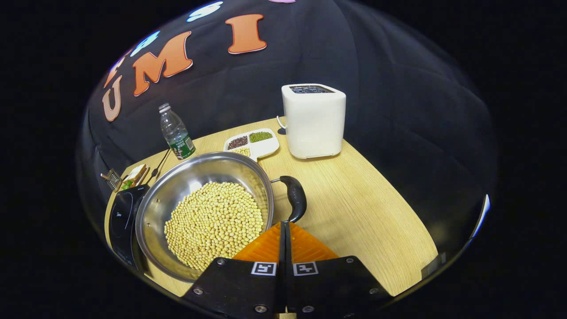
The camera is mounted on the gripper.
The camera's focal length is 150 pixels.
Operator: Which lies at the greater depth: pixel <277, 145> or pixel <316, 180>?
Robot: Pixel <277, 145>.
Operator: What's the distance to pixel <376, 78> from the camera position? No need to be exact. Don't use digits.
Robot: Forty-four centimetres.
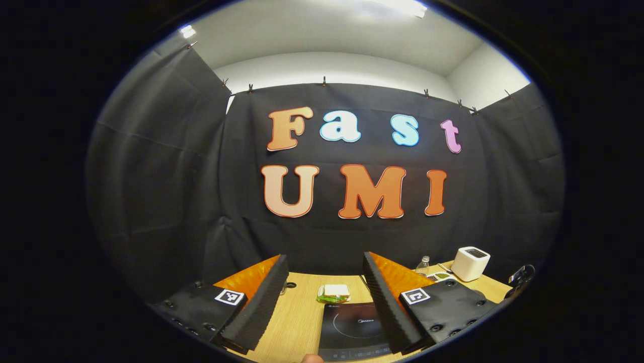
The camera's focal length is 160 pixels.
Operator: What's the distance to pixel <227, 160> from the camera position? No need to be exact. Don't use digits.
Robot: Eighty-three centimetres.
